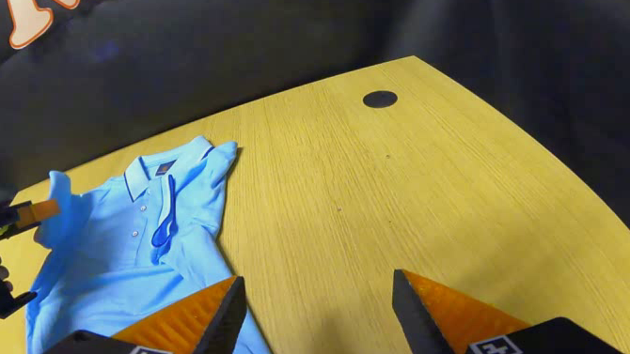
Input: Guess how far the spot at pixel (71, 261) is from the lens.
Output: 30.9 cm
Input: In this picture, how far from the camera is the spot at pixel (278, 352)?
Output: 20.6 cm
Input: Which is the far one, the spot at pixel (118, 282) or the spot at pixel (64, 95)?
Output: The spot at pixel (64, 95)
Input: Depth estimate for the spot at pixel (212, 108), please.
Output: 53.6 cm
